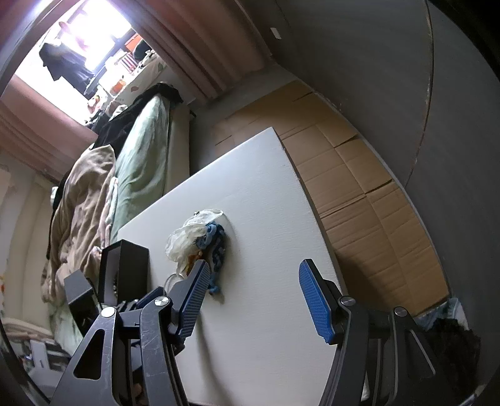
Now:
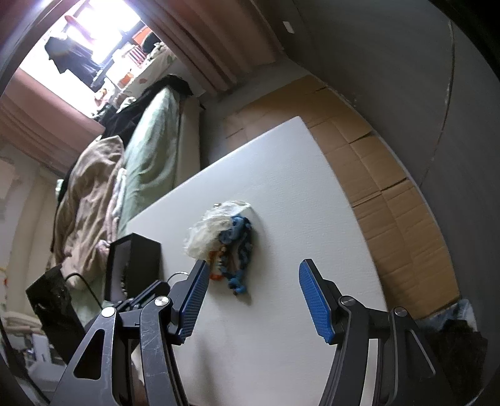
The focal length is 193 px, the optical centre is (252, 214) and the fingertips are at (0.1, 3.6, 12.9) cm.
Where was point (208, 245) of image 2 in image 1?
[186, 250]
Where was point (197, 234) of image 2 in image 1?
[177, 240]
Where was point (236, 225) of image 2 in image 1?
[210, 232]
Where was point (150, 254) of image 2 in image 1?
[139, 259]
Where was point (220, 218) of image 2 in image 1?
[195, 226]
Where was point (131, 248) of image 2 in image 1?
[120, 254]
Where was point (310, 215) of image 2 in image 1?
[277, 222]
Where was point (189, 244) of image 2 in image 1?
[170, 249]
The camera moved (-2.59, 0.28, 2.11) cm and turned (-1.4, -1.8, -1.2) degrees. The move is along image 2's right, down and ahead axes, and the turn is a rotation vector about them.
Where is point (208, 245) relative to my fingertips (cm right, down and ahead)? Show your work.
Match in image 1: (186, 250)
Lens distortion: too large to triangulate
Estimated depth: about 20.7 cm
Right of the camera: about -4.9 cm
Down from the camera: about 3.4 cm
From the fingertips = (right, down, depth) - fingertips = (-4.9, 3.4, 20.7) - (0.1, 3.6, 12.9) = (-5.0, -0.2, 7.8) cm
Between the fingers? no
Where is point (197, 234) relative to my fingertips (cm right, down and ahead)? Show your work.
Match in image 1: (177, 240)
Lens distortion: too large to triangulate
Estimated depth: about 21.6 cm
Right of the camera: about -6.4 cm
Down from the camera: about 2.3 cm
From the fingertips = (right, down, depth) - fingertips = (-6.4, 2.3, 21.6) - (0.1, 3.6, 12.9) = (-6.5, -1.3, 8.7) cm
Between the fingers? no
